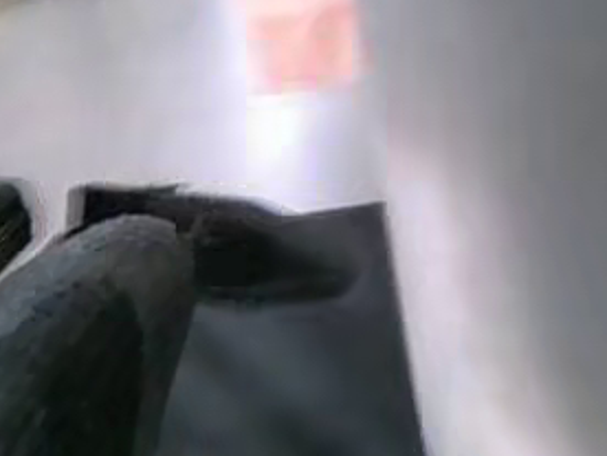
true distance point <67, 375> to point <89, 391> (centimetres) = 0.3
point <146, 397> depth value (centimetres) = 8.5
measured distance point <146, 397> to point <511, 267> (centimetres) = 3.7
est. distance point <524, 250> to point <570, 228> (centimetres) = 0.6
point <511, 267> depth value (centimetres) = 6.8
point <570, 228> observed depth (centimetres) = 6.1
